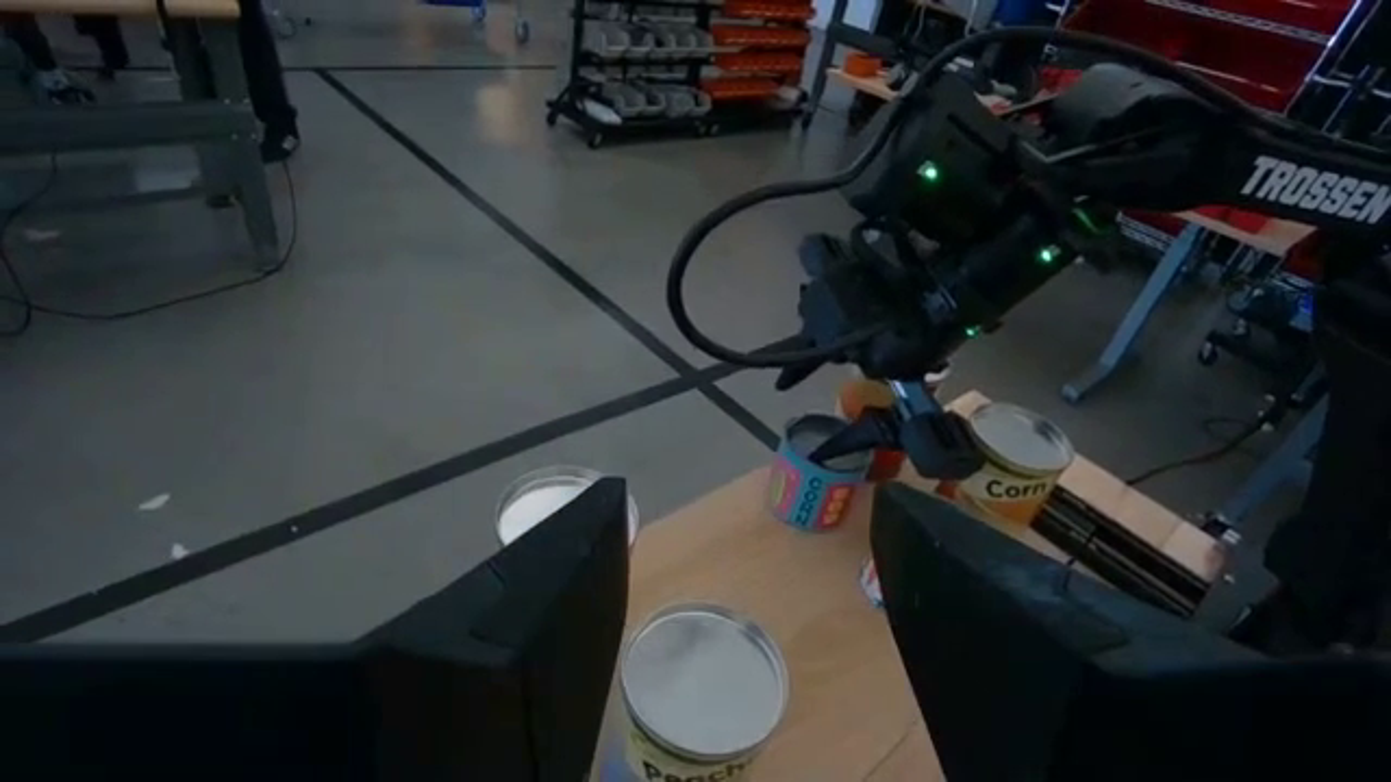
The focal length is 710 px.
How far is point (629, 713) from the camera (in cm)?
27.3
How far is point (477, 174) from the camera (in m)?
3.48
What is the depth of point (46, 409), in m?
1.75
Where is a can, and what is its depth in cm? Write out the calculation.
Pixel: (813, 487)
Edge pixels: (777, 457), (854, 486)
Span in pixels = √((854 - 777)² + (486 - 457)²) = 82 px
True span ≈ 5.5 cm
Distance from the camera = focal length × true span / span in pixels = 710 × 5.5 / 82 = 47.6 cm
